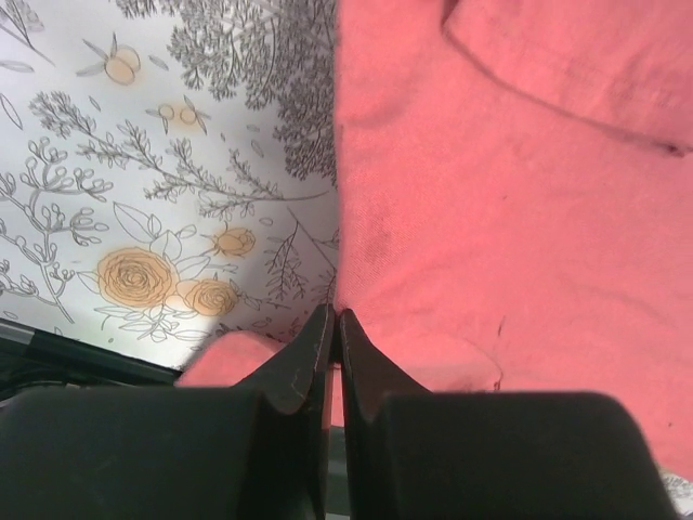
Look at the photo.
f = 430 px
Give me the range from the camera to the spot at 476,270. Give it in m. 0.260
am i right that the spot at 390,311 is further from camera than the spot at 265,88
Reply YES or NO. YES.
Is it the case that the spot at 199,22 lies farther from the camera than the spot at 629,22? Reply YES or NO. NO.
